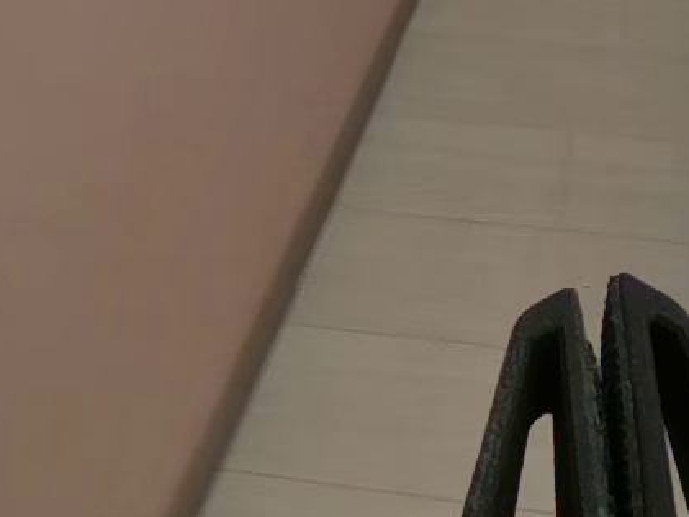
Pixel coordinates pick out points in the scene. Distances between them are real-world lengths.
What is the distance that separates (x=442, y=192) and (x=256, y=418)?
395mm

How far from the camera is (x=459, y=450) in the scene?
1.008 meters

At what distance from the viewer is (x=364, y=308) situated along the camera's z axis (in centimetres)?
116.9

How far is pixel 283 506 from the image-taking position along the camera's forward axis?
0.981 meters

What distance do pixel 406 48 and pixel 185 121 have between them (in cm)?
71.7

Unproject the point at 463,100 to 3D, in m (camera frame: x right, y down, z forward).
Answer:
(0.164, -0.209, 1.451)

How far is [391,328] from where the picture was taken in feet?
3.750

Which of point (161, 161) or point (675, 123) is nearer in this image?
point (161, 161)

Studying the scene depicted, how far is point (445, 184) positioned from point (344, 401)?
0.364 m

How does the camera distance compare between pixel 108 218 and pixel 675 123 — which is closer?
pixel 108 218

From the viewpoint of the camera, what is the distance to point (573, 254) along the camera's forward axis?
3.952ft

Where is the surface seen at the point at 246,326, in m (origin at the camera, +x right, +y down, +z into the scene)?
(-0.092, 0.068, 1.072)

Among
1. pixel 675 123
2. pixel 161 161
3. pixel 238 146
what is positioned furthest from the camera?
pixel 675 123

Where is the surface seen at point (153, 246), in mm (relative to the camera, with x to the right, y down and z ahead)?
(-143, -8, 859)

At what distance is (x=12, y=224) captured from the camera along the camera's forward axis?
674mm

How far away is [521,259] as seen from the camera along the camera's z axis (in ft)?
3.960

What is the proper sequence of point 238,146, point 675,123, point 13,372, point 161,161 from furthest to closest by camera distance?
point 675,123, point 238,146, point 161,161, point 13,372

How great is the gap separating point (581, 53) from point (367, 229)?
0.477m

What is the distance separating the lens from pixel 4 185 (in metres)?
0.660

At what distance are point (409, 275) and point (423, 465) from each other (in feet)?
0.879

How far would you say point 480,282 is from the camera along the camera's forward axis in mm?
1184

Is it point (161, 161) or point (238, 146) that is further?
point (238, 146)

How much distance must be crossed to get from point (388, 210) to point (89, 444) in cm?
59.0
